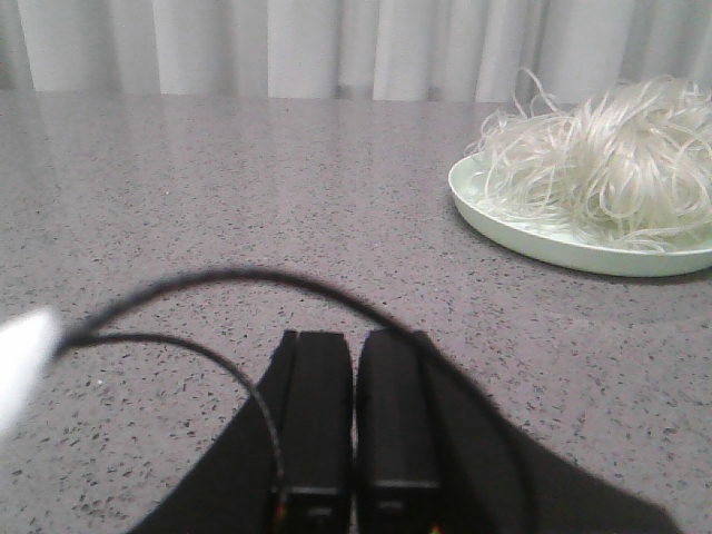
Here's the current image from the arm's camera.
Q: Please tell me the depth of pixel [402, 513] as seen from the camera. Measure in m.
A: About 0.08 metres
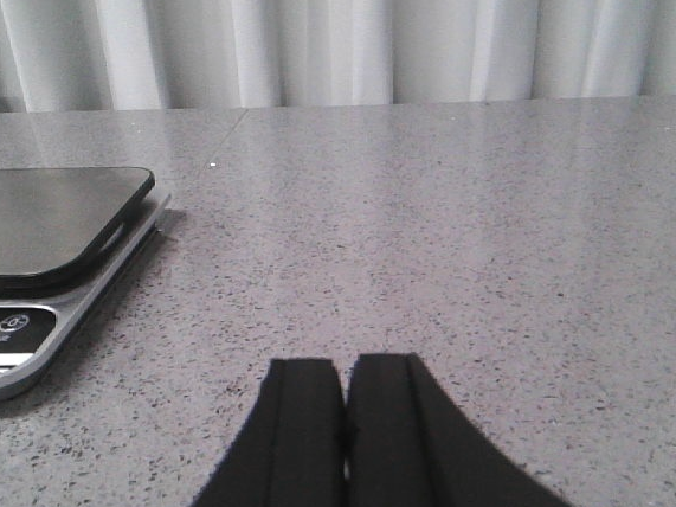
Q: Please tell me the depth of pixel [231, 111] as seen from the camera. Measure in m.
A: About 0.66 metres
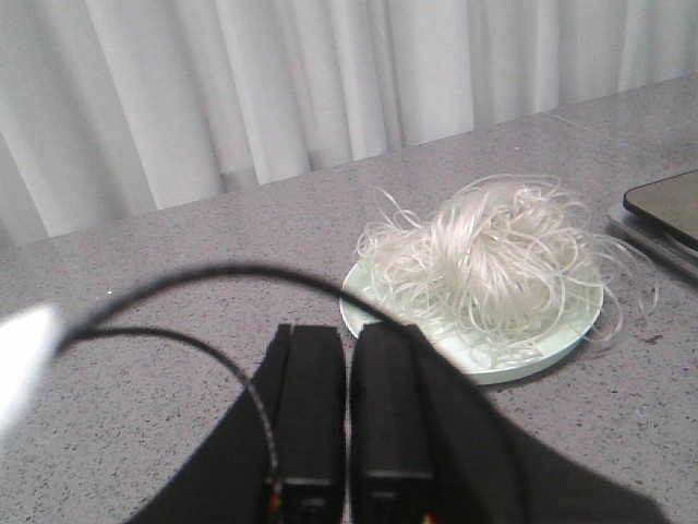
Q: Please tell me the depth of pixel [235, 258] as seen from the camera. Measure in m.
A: About 0.55 metres
